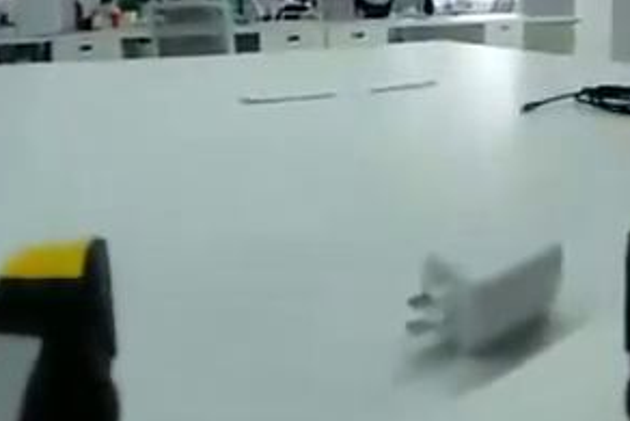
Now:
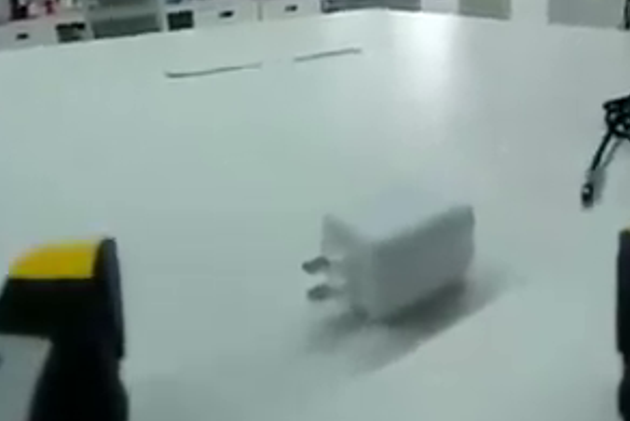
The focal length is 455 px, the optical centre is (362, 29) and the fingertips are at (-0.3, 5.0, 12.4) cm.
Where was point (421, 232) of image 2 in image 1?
[518, 270]
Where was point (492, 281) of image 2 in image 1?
[573, 315]
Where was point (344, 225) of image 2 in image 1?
[446, 264]
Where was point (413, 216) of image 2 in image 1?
[513, 256]
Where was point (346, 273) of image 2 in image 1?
[444, 308]
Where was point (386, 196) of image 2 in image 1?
[476, 233]
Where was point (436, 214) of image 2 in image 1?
[533, 253]
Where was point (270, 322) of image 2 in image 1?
[363, 352]
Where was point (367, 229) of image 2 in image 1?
[470, 268]
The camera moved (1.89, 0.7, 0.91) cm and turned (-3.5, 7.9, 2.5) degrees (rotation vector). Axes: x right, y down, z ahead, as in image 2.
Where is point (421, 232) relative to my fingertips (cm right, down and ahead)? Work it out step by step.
Match in image 1: (518, 270)
Lens distortion: too large to triangulate
Estimated depth ≈ 13.8 cm
Right of the camera ≈ 2.0 cm
Down from the camera ≈ 6.7 cm
From the fingertips = (right, down, depth) - fingertips = (2.0, 6.7, 13.8) - (-0.3, 5.0, 12.4) = (2.3, 1.7, 1.4) cm
Between the fingers? maybe
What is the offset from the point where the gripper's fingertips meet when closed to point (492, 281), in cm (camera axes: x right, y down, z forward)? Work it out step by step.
Match in image 1: (573, 315)
Lens distortion: too large to triangulate
Estimated depth ≈ 15.3 cm
Right of the camera ≈ 5.1 cm
Down from the camera ≈ 9.9 cm
From the fingertips = (right, down, depth) - fingertips = (5.1, 9.9, 15.3) - (-0.3, 5.0, 12.4) = (5.4, 4.9, 2.9) cm
Between the fingers? no
